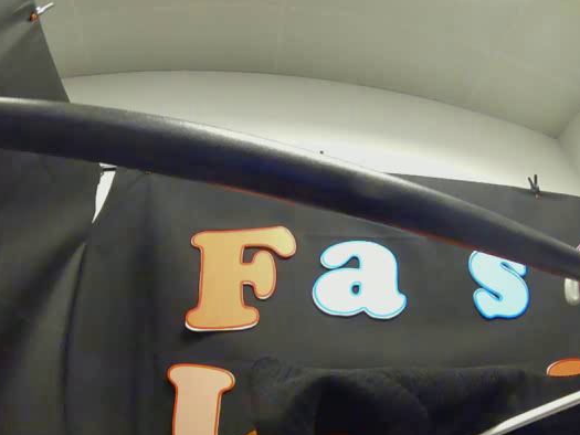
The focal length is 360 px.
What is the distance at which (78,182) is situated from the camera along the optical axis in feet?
3.04

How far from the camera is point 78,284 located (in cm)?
81.9

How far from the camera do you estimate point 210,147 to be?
0.298 feet

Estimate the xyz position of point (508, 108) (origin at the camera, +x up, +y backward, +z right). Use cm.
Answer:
(98.1, -217.1, 161.1)

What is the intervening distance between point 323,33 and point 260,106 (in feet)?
2.28

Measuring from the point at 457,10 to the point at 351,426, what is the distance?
232.4 cm

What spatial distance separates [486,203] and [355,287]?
56.7 cm

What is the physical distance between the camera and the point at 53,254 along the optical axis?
76.3 centimetres

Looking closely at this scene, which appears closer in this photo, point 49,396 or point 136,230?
point 49,396

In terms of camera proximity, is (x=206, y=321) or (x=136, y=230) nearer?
(x=206, y=321)

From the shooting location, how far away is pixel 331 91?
1.98 meters

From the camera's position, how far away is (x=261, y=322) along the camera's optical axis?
0.77 m

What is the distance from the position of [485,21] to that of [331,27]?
3.131 ft

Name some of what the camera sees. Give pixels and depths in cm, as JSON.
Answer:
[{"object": "black knit garment", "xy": [383, 409], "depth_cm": 10.8}, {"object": "black rail", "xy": [206, 155], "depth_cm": 9.1}]

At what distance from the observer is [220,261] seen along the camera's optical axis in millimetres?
889

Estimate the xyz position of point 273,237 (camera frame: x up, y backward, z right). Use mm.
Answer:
(-60, -926, -44)

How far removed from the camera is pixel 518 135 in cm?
200.9

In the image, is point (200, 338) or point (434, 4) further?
point (434, 4)
